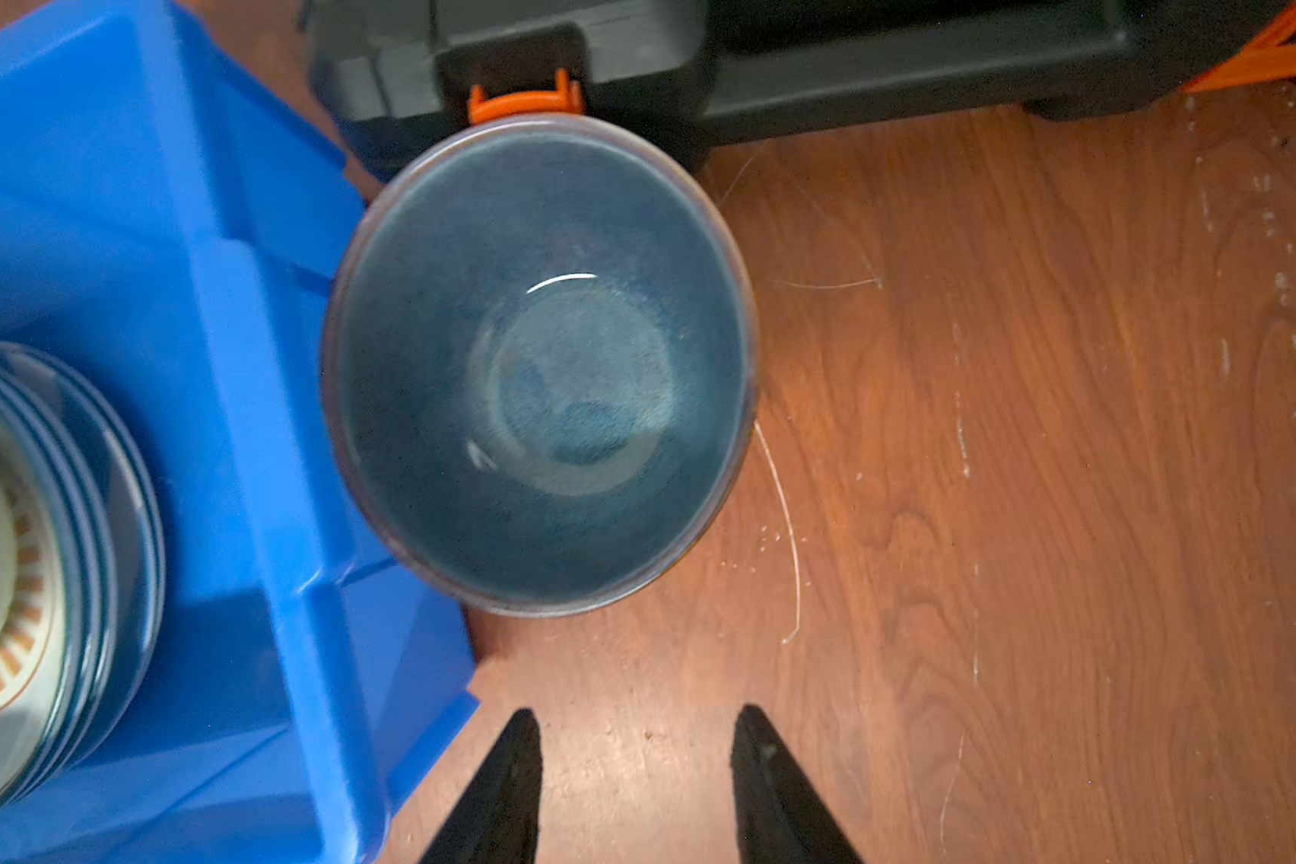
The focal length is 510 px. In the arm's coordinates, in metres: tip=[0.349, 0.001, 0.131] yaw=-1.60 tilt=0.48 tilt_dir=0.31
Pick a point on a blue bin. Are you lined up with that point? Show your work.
Blue bin: at (151, 211)
Going straight down, the gripper lands at: (680, 565)
Error right in the picture: about -0.217 m
Error up in the picture: about 0.140 m
Picture right, in the arm's axes = (cos(yaw), sin(yaw)) = (cos(-1.60), sin(-1.60)) = (-0.029, -1.000)
Picture up, in the arm's axes = (-sin(yaw), cos(yaw)) = (1.000, -0.029)
Move = error right * picture right + error up * picture up = -0.217 * (-0.029, -1.000) + 0.140 * (1.000, -0.029) = (0.146, 0.213) m
Target = tip + move = (0.349, 0.001) + (0.146, 0.213) = (0.495, 0.214) m
Length of the move = sqrt(0.146^2 + 0.213^2) = 0.258 m
Lined up (within 0.02 m)? 0.258 >= 0.02, so no
